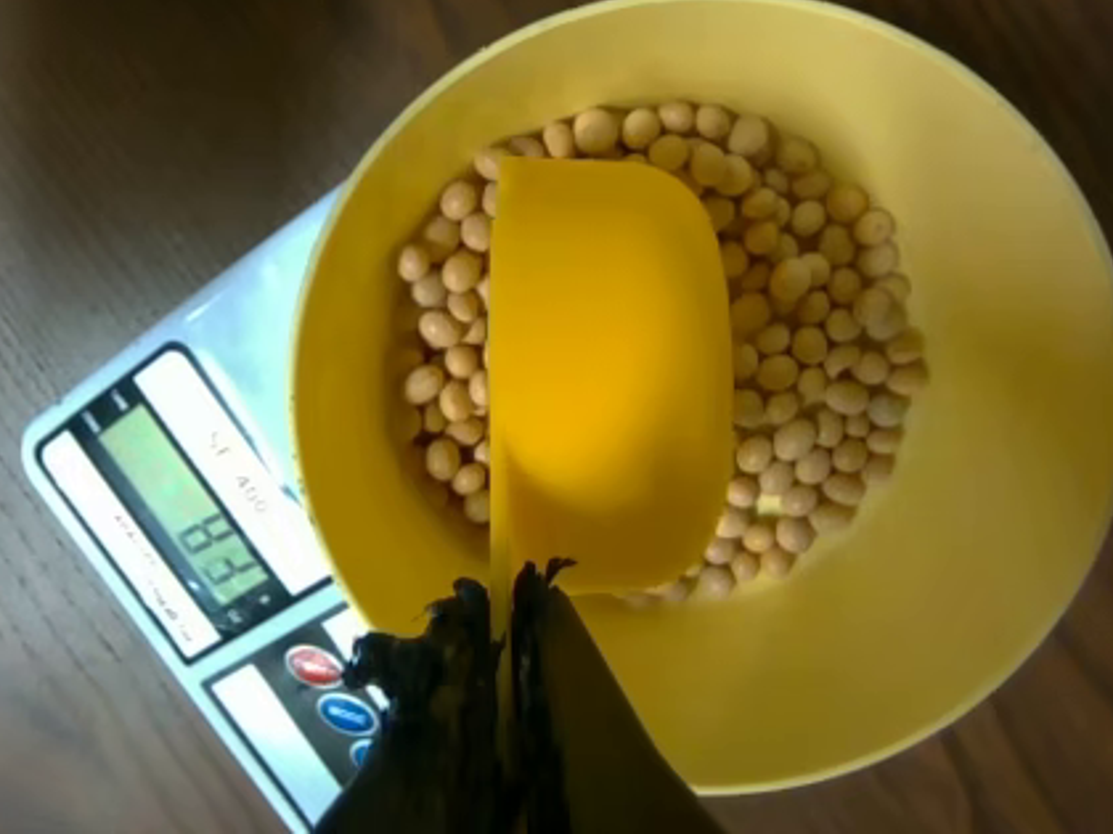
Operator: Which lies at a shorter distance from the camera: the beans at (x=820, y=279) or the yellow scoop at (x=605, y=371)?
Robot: yellow scoop
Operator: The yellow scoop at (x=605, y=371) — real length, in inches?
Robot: 2.5
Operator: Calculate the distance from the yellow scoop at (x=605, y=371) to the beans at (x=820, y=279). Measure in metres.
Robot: 0.057
